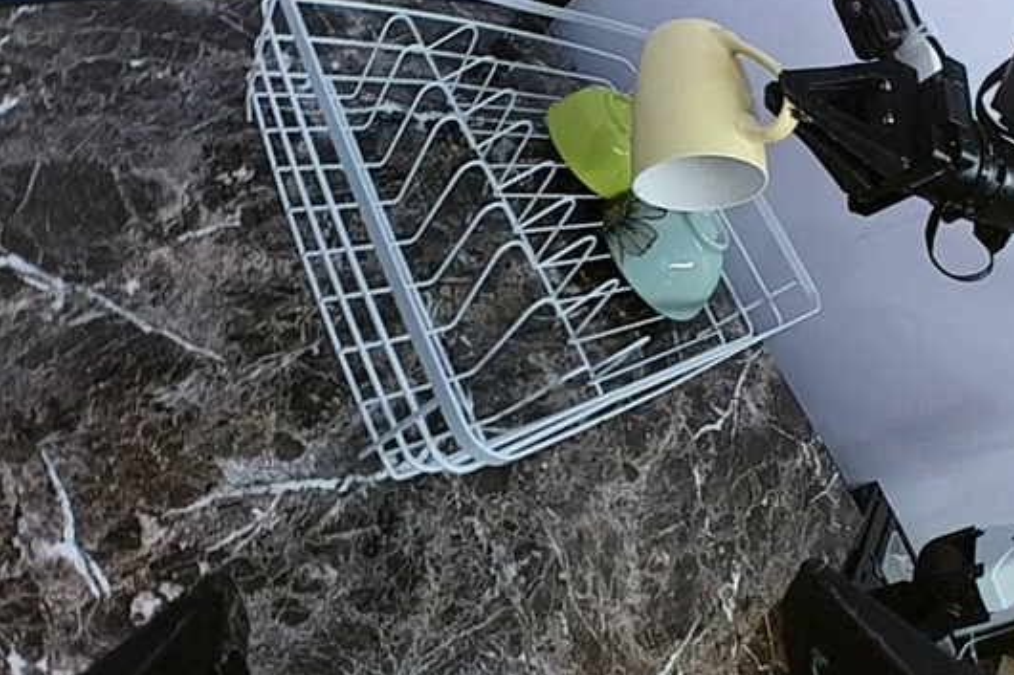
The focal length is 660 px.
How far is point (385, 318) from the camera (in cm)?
39.3
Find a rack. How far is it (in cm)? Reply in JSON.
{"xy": [490, 333], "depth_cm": 43.9}
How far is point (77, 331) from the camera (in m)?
0.274
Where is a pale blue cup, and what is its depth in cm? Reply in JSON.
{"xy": [664, 251], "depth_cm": 50.5}
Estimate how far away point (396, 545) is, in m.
0.321
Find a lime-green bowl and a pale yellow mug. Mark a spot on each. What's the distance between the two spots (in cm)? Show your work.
Lime-green bowl: pixel (592, 119), depth: about 54.3 cm
Pale yellow mug: pixel (699, 136), depth: about 33.6 cm
Offset in the image plane: about 6.2 cm
Depth offset = 54.3 - 33.6 = 20.7 cm
Straight-line distance = sqrt(offset in the image plane^2 + depth offset^2) = sqrt(6.2^2 + 20.7^2) = 21.6 cm
